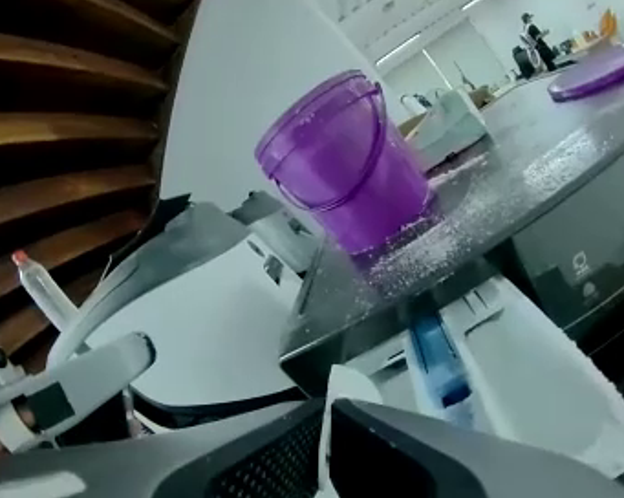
| lens-to-point column 425, row 292 distance | 16.9 centimeters |
| measured depth of point column 494, row 130 | 33.8 centimeters |
| the thin white strip at column 326, row 475 distance from viewpoint | 8.8 centimeters |
| point column 383, row 64 depth (from camera) | 417.9 centimeters |
| which farther point column 319, row 315 vs point column 238, row 185 | point column 238, row 185 |
| spatial distance point column 425, row 292 to the thin white strip at column 326, row 475 | 12.2 centimeters |
| point column 143, row 74 distance from lens | 121.2 centimeters |
| range to point column 363, row 167 | 26.5 centimeters |
